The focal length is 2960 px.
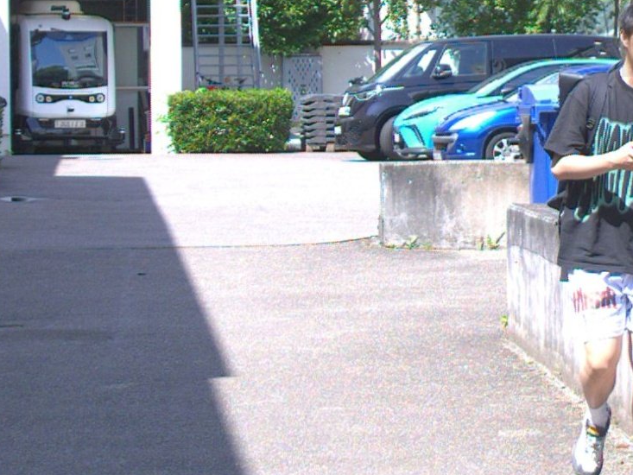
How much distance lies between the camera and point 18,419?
43.2ft

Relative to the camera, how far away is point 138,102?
53.0 m

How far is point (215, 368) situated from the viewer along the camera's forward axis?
14928 mm

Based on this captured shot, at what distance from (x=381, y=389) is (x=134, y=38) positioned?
3949 centimetres

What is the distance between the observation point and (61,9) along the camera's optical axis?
5370 centimetres

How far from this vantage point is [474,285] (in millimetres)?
19578

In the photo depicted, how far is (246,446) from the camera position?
39.5ft

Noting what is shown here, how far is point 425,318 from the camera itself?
17.5 metres

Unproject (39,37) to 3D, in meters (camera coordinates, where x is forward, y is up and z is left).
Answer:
(51.32, 3.44, 4.80)

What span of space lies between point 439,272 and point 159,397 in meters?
7.22

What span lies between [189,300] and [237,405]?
19.2 feet

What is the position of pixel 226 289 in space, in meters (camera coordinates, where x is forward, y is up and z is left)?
(19.80, -0.35, 0.60)

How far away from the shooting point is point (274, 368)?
14.8m

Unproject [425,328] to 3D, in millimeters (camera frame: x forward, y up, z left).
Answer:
(16889, -517, -622)

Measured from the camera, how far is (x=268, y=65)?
59989 millimetres

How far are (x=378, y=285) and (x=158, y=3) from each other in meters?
42.9
